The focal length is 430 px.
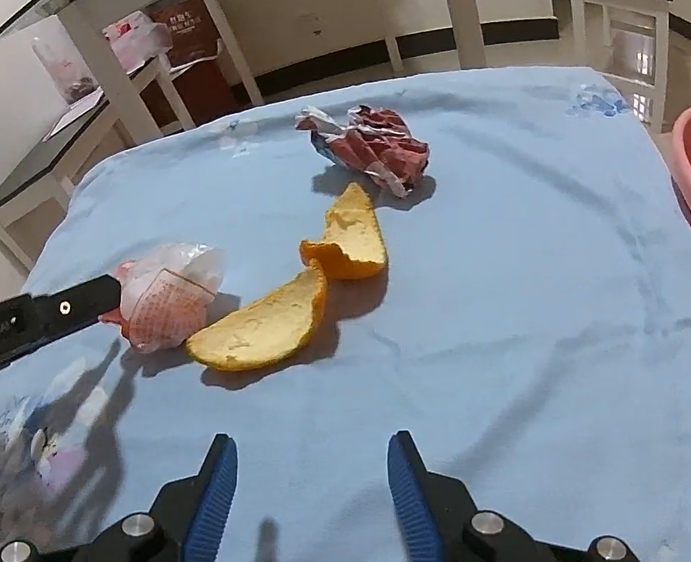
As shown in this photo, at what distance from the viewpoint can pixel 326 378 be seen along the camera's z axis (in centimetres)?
17.1

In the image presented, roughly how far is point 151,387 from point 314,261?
0.11 metres

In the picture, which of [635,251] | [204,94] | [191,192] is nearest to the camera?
[635,251]

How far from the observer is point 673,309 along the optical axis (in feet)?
0.46

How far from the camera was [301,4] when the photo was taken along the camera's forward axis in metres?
1.50

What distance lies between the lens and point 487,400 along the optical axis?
143 mm

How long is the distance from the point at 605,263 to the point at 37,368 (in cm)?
34.9

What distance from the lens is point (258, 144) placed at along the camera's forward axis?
33.8cm

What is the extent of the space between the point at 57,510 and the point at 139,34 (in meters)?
1.56

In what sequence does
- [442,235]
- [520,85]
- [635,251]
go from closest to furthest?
[635,251] < [442,235] < [520,85]

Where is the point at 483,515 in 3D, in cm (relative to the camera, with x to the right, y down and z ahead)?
(3.0, 4.8, 7.7)

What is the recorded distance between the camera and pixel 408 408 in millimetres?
151

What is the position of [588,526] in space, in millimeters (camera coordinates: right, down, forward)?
(78, 73, 101)

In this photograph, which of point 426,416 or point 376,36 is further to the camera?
point 376,36

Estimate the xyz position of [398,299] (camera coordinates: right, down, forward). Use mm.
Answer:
(24, 8, 189)

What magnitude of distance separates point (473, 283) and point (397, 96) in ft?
0.61

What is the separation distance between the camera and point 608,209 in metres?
0.19

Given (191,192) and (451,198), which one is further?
(191,192)

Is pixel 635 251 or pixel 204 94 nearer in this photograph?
pixel 635 251

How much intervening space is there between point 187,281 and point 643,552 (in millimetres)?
212

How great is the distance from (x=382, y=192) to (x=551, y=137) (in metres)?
0.12

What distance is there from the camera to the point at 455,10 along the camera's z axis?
0.60 meters

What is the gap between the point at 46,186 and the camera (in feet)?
2.51
